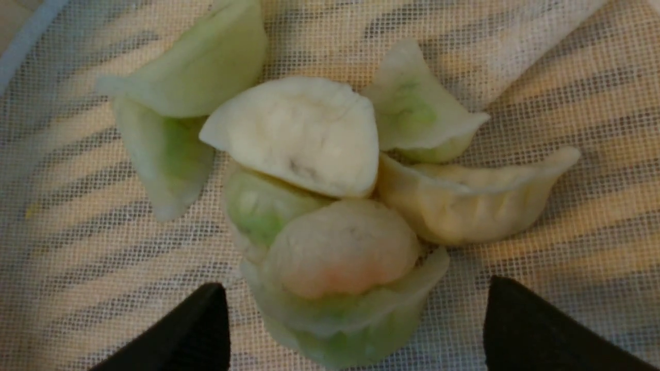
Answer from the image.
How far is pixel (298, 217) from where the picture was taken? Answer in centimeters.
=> Estimated at 12.1 centimeters.
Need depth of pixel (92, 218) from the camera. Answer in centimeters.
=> 15.4 centimeters.
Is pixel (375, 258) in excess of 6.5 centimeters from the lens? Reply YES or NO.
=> YES
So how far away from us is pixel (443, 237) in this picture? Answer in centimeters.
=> 12.2 centimeters.
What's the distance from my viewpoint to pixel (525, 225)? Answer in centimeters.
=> About 12.0 centimeters from the camera.
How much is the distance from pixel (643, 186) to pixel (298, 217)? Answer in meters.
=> About 0.095 meters apart.
